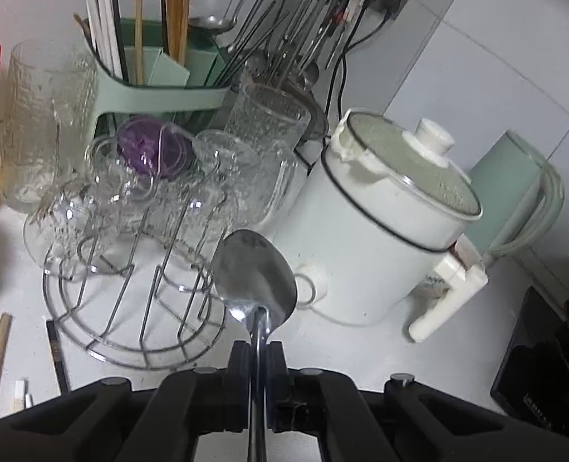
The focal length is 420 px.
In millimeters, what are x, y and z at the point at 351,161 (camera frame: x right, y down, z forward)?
(60, -62, 368)

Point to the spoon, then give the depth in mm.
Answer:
(256,278), 172 mm

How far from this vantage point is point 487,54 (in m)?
0.85

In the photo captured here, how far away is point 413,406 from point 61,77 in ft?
1.09

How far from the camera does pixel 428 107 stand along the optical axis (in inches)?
38.70

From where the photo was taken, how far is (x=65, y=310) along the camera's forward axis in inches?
11.86

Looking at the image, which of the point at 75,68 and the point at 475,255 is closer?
the point at 75,68

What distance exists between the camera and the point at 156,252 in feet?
1.29

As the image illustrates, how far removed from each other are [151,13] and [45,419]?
436mm

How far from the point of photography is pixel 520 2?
76.8 cm

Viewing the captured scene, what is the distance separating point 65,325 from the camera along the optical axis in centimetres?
29.2

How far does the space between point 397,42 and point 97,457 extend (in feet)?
3.08

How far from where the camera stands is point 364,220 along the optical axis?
14.51 inches

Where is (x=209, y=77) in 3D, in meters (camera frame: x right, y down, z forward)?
(-0.083, -0.174, 0.446)

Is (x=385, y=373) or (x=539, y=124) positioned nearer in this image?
(x=385, y=373)

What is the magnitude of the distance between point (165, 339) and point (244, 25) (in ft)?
1.19

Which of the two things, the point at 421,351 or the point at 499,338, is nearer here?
the point at 421,351

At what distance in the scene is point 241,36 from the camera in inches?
18.26
